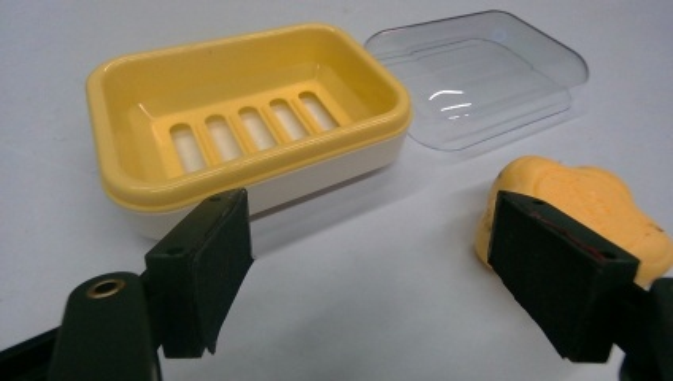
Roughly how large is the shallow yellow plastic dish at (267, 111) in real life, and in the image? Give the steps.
Actual span ≈ 12.6 cm
Edges: (99, 156), (399, 83)
Span in pixels = √((399 - 99)² + (156 - 83)²) = 309 px
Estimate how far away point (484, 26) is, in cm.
28.7
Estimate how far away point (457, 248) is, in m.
0.151
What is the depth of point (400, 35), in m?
0.265
